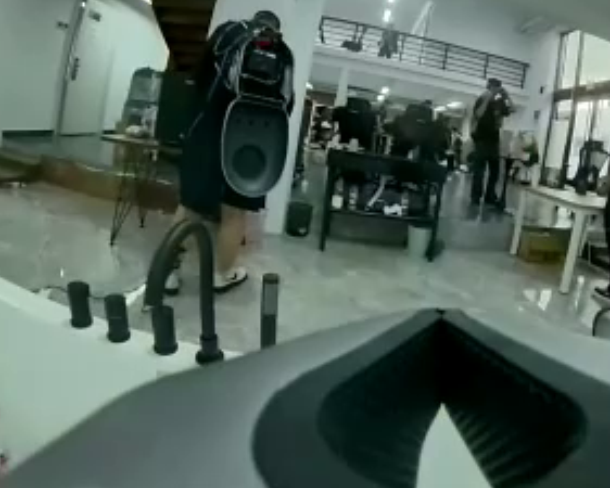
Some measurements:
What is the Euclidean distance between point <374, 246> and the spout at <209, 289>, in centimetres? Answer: about 256.0 centimetres
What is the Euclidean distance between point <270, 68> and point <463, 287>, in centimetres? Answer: about 199.2 centimetres
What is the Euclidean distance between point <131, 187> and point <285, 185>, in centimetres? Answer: about 150.5 centimetres
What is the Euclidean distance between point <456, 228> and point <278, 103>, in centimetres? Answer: about 219.7 centimetres
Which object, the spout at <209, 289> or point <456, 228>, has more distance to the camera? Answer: point <456, 228>
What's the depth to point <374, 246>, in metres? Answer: about 3.074 metres
